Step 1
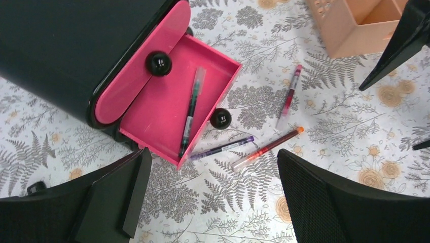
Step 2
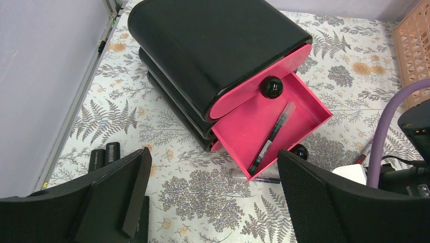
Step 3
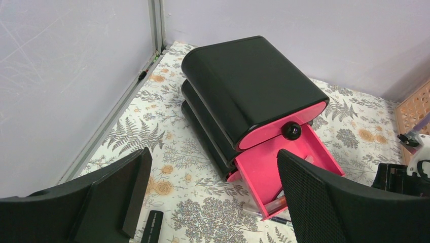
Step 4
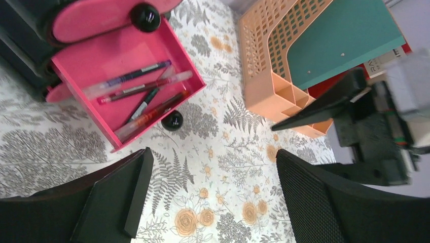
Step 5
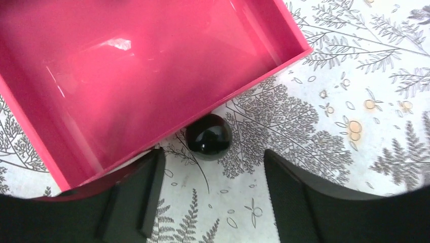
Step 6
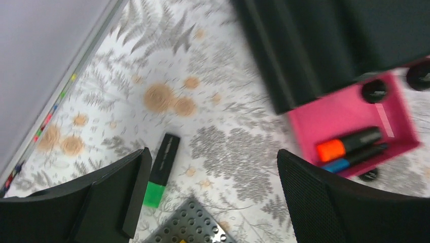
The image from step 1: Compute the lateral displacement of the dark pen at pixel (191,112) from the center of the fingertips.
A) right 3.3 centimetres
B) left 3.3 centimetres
B
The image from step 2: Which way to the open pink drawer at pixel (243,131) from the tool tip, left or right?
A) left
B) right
B
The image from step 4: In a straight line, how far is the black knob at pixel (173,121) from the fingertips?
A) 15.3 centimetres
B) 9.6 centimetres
A
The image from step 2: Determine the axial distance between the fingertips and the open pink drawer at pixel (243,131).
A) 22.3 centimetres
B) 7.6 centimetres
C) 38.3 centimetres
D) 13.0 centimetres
D
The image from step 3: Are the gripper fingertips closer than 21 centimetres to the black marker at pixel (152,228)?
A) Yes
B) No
B
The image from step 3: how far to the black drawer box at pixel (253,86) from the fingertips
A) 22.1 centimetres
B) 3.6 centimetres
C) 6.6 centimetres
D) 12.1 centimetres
A
